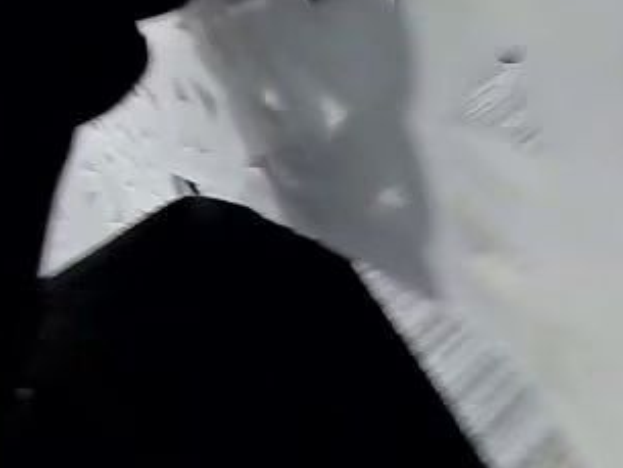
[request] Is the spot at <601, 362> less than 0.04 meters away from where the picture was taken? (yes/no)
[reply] No
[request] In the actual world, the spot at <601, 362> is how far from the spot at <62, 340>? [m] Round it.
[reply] Approximately 0.08 meters
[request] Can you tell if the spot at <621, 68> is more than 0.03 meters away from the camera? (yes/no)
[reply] Yes
